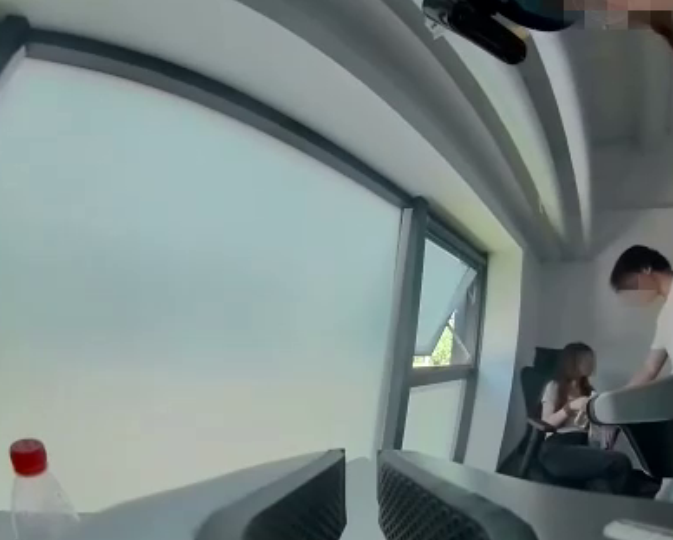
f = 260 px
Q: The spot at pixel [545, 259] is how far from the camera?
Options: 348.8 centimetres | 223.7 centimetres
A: 223.7 centimetres
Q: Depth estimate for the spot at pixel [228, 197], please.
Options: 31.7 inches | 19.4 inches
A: 31.7 inches
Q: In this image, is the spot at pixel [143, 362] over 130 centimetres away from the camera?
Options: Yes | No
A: No
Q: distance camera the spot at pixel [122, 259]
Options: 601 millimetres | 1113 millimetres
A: 601 millimetres
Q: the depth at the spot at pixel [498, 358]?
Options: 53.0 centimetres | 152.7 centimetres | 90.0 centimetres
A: 152.7 centimetres
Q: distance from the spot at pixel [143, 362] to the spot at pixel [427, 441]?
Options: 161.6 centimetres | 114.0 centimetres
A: 161.6 centimetres
